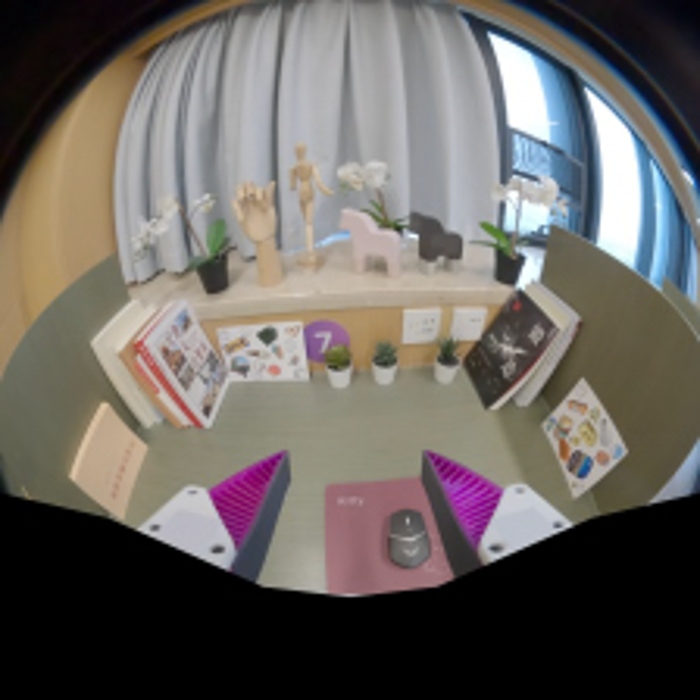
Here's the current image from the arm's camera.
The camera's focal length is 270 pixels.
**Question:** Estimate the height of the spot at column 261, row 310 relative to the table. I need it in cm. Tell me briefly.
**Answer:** Its height is 18.4 cm.

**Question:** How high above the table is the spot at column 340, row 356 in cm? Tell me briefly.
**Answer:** Its height is 7.8 cm.

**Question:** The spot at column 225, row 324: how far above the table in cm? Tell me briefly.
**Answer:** Its height is 15.8 cm.

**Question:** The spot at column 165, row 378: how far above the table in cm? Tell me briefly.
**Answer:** Its height is 15.4 cm.

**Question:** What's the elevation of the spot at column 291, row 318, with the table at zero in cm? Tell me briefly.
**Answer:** It's 15.7 cm up.

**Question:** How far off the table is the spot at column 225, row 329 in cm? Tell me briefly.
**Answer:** Its height is 14.5 cm.

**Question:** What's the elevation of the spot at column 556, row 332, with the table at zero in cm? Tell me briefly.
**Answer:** It's 21.3 cm up.

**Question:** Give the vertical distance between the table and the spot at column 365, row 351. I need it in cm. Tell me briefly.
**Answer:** It's 6.0 cm up.

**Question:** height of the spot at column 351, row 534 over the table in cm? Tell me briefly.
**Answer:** Its height is 0.0 cm.

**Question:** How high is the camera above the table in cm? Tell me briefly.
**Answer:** The camera is at 45.4 cm.

